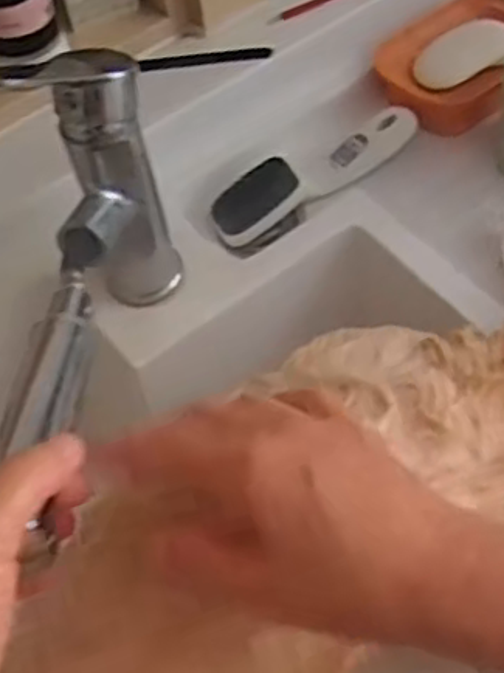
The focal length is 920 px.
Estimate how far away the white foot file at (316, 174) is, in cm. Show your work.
Edges: (214, 228), (410, 110)
Actual size ≈ 17.0 cm
Size in pixels = √((410 − 214)² + (228 − 110)²) = 229 px
Depth = focal length × actual size / size in pixels = 920 × 17.0 / 229 = 68.3 cm
